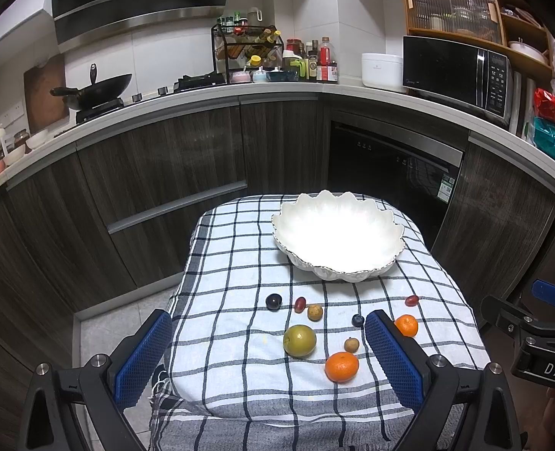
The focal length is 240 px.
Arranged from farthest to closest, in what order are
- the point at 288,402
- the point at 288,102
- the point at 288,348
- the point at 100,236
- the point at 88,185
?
the point at 288,102 > the point at 100,236 > the point at 88,185 > the point at 288,348 > the point at 288,402

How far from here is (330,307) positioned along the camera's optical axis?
380 millimetres

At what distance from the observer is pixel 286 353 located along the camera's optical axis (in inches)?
11.96

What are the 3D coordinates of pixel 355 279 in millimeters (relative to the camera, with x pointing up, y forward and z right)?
(-90, 380, 134)

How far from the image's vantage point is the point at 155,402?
9.42 inches

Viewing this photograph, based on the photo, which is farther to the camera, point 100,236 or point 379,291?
point 100,236

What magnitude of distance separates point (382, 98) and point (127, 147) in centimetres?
85.0

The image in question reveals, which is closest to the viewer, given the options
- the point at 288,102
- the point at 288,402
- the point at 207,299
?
the point at 288,402

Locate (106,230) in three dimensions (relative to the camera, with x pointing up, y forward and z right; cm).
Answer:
(-0.4, 70.0, -62.8)

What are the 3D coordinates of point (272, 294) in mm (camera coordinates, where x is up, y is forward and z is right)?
(-116, 383, -9)

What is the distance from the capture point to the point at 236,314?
367 millimetres

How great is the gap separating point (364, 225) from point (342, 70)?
0.862 metres

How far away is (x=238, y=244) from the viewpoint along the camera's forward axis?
1.713 feet

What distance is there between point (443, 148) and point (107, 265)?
49.68 inches

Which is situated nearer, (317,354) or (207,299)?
(317,354)

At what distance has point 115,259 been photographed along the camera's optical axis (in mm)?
768

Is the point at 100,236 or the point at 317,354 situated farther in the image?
the point at 100,236

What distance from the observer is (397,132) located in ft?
2.231

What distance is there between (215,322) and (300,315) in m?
0.141

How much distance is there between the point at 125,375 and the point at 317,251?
1.511 ft

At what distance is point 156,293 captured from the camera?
38.80 inches

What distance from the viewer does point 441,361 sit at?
0.195 ft

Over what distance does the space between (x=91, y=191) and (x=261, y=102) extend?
0.690m
